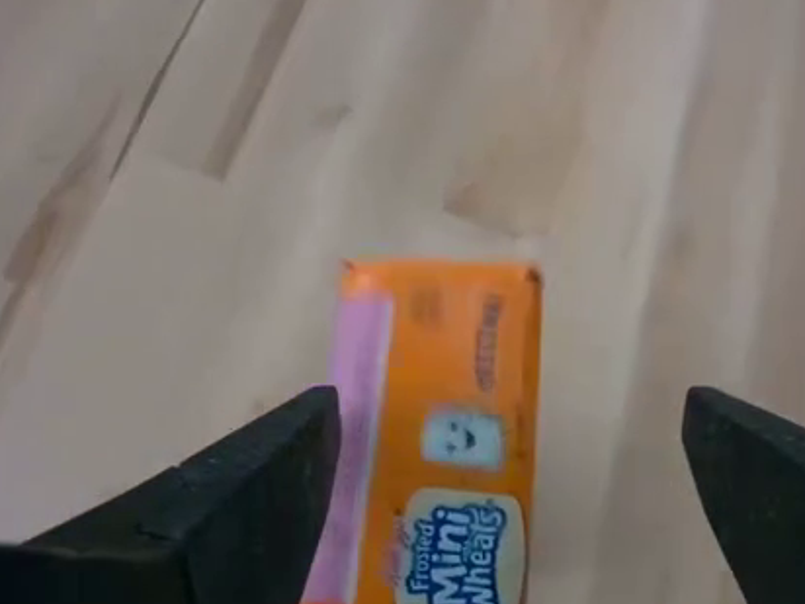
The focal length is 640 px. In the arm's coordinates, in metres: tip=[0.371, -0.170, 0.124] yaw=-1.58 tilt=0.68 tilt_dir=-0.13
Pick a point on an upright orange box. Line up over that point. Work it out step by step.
Upright orange box: at (436, 464)
Spot straight below the gripper: (515, 413)
Offset right in the picture: about -0.013 m
Offset up in the picture: about -0.009 m
Picture right, in the arm's axes = (cos(yaw), sin(yaw)) = (cos(-1.58), sin(-1.58)) = (-0.009, -1.000)
Picture up, in the arm's axes = (-sin(yaw), cos(yaw)) = (1.000, -0.009)
Move = offset right * picture right + offset up * picture up = -0.013 * (-0.009, -1.000) + (-0.009) * (1.000, -0.009) = (-0.009, 0.013) m
Target = tip + move = (0.371, -0.170) + (-0.009, 0.013) = (0.362, -0.157) m
Length of the move = sqrt((-0.009)^2 + 0.013^2) = 0.016 m
Lined up before moving (within 0.02 m)? 0.016 < 0.02, so yes
